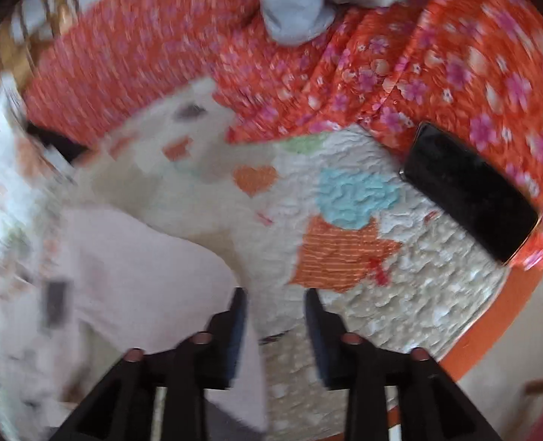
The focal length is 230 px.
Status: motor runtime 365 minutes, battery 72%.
Operator: Is the black phone located at (469, 190) further back in the scene than the surface at (319, 181)?
Robot: no
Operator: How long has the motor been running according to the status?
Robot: The motor runtime is 365 minutes.
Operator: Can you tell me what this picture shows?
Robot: A dark two-fingered gripper is over a pale, patterned quilted fabric with a light cloth on it, near a black phone and red floral fabric.
Operator: Measured from the camera, is the surface at (188, 283) farther than the surface at (257, 73)?
Robot: no
Operator: how far away is the black phone located at (469, 190) from the surface at (268, 206)
Measure in centimetres.
Robot: ~22.5cm
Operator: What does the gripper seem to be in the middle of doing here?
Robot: Handling a light-coloured cloth
